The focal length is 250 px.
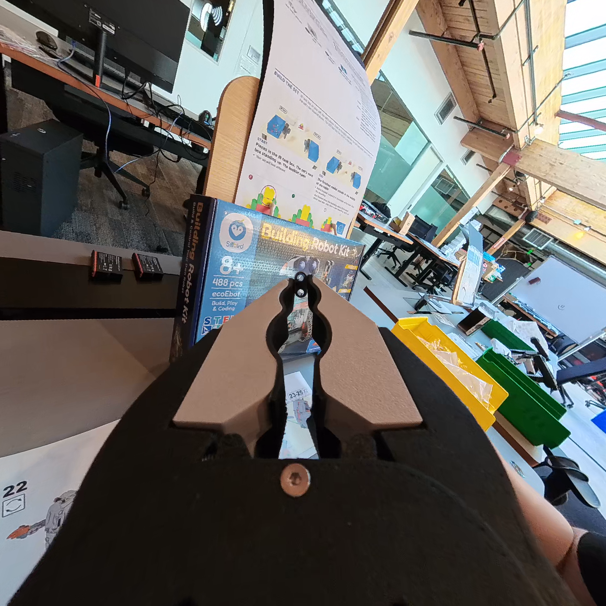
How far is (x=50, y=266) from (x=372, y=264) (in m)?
4.479

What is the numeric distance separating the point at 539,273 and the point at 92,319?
428.3 centimetres

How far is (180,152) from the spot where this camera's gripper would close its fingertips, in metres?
1.639

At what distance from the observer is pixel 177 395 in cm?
7.1

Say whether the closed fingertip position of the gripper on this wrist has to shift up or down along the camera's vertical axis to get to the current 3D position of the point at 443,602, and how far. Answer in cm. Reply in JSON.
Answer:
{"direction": "down", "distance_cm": 5.8}

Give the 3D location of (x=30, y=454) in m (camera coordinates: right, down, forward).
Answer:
(-0.233, 0.130, 0.217)

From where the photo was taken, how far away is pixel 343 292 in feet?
1.619

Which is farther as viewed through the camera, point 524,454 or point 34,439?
point 524,454

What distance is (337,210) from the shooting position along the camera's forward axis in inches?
20.09

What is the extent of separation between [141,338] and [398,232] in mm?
3338

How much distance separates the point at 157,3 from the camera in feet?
3.290

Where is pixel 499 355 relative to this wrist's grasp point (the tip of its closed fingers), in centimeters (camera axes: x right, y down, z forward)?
(75.0, 21.6, 81.9)

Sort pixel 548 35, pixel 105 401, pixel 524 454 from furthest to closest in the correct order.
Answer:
pixel 548 35 → pixel 524 454 → pixel 105 401

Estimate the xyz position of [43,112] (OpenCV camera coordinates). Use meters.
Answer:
(-2.319, -1.707, 2.274)

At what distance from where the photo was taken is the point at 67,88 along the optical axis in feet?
3.348

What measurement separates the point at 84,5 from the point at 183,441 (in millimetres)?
1608

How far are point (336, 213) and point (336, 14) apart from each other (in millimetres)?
4485

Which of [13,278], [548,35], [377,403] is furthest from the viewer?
[548,35]

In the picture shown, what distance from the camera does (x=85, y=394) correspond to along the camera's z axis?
10.70 inches

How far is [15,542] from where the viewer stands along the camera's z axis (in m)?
0.182

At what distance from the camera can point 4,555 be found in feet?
0.577

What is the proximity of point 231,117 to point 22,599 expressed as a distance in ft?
1.294

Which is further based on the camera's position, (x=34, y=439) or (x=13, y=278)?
(x=13, y=278)

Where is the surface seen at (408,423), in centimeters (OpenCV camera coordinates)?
(2.7, 3.0, 6.4)

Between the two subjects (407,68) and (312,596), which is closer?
(312,596)

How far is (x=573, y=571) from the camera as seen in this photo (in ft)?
1.013

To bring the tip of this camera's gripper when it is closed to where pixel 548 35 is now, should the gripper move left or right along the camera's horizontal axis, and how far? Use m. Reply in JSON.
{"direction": "right", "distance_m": 3.419}
